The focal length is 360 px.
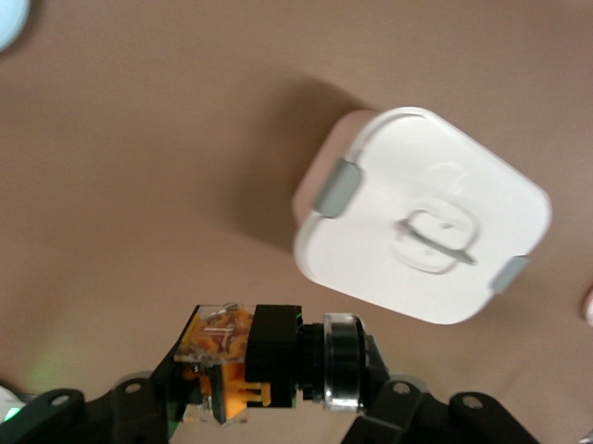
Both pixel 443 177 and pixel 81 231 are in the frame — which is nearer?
pixel 443 177

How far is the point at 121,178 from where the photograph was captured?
0.483 m

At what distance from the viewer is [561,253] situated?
763 millimetres

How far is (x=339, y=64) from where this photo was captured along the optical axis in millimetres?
480

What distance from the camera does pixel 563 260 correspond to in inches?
30.44

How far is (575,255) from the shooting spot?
0.775m

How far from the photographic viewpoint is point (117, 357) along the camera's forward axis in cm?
61.5

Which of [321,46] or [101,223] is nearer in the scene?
[321,46]

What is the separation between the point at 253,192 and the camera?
21.13 inches

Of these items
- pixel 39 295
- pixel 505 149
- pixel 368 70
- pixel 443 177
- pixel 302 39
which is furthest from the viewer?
pixel 505 149

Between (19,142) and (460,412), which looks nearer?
(460,412)

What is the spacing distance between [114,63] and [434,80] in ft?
1.405

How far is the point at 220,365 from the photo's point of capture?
0.117m

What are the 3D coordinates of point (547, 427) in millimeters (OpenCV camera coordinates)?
(776, 633, 1117)

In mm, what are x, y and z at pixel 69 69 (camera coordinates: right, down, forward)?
(-268, -182, 414)

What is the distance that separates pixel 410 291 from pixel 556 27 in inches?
17.66

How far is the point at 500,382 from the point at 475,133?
2.327ft

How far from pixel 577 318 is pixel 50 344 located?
1.138 m

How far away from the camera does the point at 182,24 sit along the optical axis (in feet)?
1.378

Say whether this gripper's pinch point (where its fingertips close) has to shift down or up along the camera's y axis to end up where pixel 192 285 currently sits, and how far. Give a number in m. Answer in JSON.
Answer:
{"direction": "down", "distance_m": 0.035}

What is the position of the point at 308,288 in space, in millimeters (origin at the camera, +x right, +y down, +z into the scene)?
(15, 111, 644)

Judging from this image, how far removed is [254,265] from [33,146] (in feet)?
1.118

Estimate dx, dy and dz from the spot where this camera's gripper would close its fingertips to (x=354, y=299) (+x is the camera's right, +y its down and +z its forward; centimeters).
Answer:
(11.5, 7.7, 51.9)

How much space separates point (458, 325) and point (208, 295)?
54.6 centimetres

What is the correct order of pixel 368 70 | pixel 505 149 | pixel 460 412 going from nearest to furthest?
pixel 460 412, pixel 368 70, pixel 505 149

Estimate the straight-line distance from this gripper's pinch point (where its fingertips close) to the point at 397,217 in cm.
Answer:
30.0

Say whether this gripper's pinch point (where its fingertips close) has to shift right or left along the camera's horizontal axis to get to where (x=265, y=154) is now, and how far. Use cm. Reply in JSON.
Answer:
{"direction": "left", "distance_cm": 3.8}
